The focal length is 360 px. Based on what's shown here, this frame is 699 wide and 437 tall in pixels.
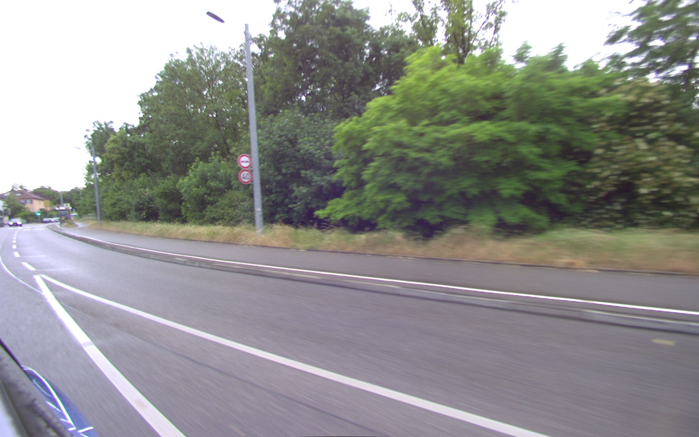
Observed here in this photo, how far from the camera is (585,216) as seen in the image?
11.7 meters

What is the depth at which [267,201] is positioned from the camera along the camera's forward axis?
56.7 ft

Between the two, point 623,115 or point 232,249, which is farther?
point 232,249

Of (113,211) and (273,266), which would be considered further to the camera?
(113,211)

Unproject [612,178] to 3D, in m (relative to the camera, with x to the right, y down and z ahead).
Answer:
(7.88, -1.11, 10.66)

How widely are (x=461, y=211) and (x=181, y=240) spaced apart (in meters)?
14.5

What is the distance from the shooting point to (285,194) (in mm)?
17582

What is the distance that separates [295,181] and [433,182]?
327 inches

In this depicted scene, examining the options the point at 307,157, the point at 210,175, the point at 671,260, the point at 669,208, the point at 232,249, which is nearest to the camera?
the point at 671,260

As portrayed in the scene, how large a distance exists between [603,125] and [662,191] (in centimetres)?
245

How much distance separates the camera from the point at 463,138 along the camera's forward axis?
961 centimetres

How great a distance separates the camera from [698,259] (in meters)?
6.86

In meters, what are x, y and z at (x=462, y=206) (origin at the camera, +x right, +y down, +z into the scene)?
(3.59, -0.32, 11.03)

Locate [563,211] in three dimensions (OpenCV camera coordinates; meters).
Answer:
(7.37, -0.20, 12.19)

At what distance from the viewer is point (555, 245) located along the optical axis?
8.51 m

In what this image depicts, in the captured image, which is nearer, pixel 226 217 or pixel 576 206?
pixel 576 206

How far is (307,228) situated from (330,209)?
1563 millimetres

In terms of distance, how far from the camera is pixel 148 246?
16749 millimetres

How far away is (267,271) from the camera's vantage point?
925 centimetres

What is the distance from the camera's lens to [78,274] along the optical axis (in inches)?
402

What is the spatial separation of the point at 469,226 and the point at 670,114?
22.6 feet

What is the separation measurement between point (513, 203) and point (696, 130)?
5.50 metres

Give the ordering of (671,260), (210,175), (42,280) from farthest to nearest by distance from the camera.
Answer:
(210,175) > (42,280) > (671,260)
